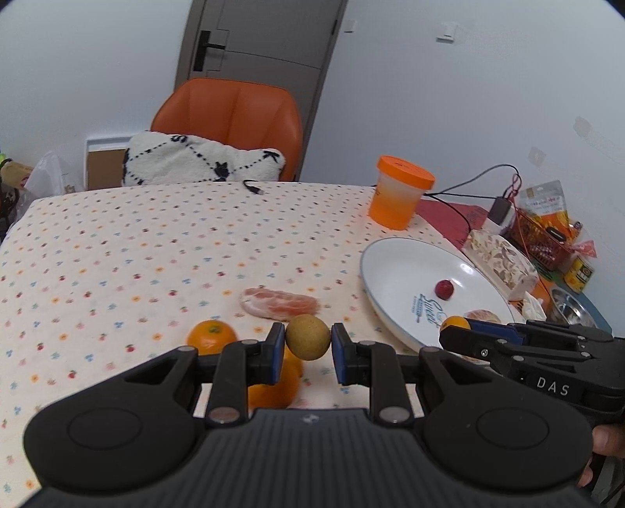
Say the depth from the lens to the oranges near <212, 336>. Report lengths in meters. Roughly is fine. Estimated at 0.19 meters.
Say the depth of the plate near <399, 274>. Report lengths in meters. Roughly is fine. Estimated at 0.35 meters.
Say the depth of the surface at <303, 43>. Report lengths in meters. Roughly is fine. Estimated at 1.37 meters.
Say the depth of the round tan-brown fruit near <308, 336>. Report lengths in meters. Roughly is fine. Estimated at 0.14 meters.
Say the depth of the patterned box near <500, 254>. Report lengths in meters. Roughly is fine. Estimated at 0.41 meters.
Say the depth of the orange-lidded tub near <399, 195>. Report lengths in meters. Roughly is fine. Estimated at 0.45 meters.
